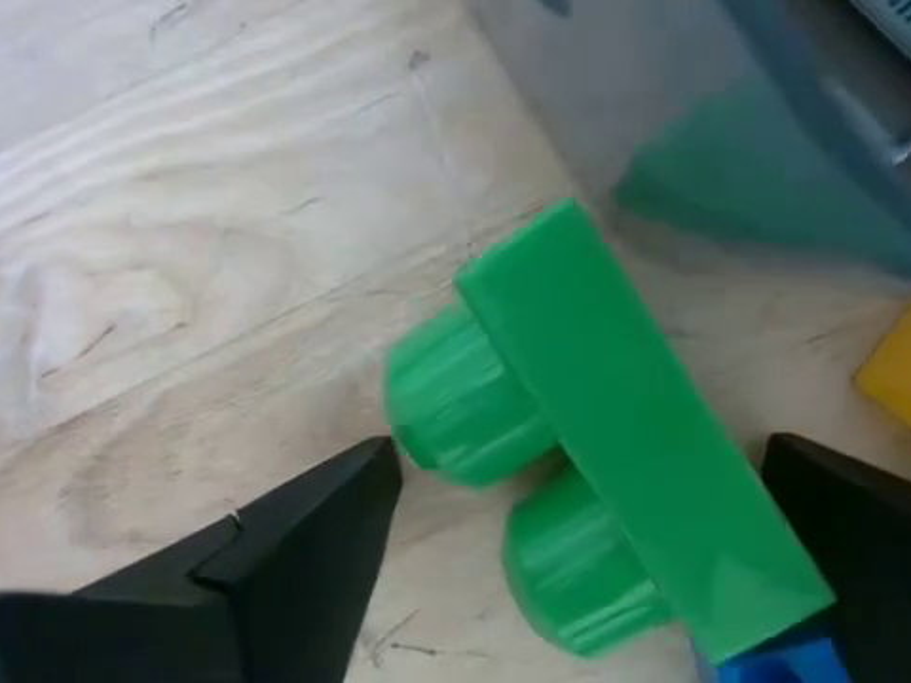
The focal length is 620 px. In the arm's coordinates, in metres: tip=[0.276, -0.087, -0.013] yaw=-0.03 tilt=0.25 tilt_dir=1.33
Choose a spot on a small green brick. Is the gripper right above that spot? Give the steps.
Small green brick: at (598, 456)
Spot straight below the gripper: (574, 454)
Offset right in the image ≈ -0.001 m
Offset up in the image ≈ 0.009 m
Image right, in the arm's axes = (cos(yaw), sin(yaw)) = (cos(-0.03), sin(-0.03)) = (1.000, -0.030)
Image up, in the arm's axes = (-sin(yaw), cos(yaw)) = (0.030, 1.000)
Move = offset right × image right + offset up × image up = -0.001 × (1.000, -0.030) + 0.009 × (0.030, 1.000) = (-0.001, 0.009) m
New position = tip + move = (0.276, -0.087) + (-0.001, 0.009) = (0.275, -0.078) m
Distance to move = √((-0.001)² + 0.009²) = 0.009 m
Lined up (within 0.02 m)? 0.009 < 0.02, so yes
